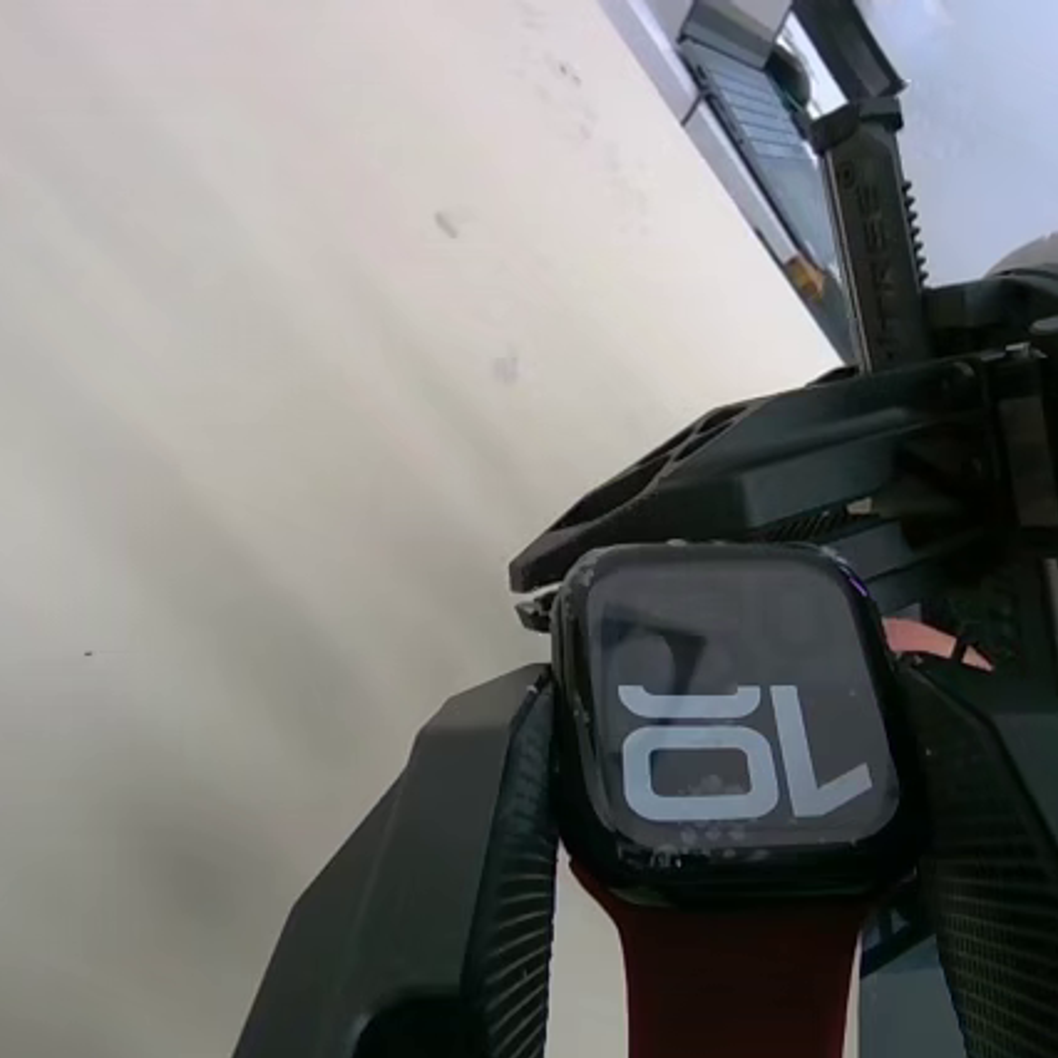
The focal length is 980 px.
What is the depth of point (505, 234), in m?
0.29
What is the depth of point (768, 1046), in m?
0.09
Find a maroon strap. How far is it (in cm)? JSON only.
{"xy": [738, 992], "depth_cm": 8.7}
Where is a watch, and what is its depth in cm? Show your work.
Pixel: (738, 793)
Edge pixels: (576, 870), (913, 865)
Size in the image = sqrt((913 - 576)^2 + (870 - 865)^2) = 337 px
Actual size ≈ 2.9 cm
Distance = focal length * actual size / size in the image = 980 * 2.9 / 337 = 8.4 cm
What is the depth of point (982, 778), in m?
0.07
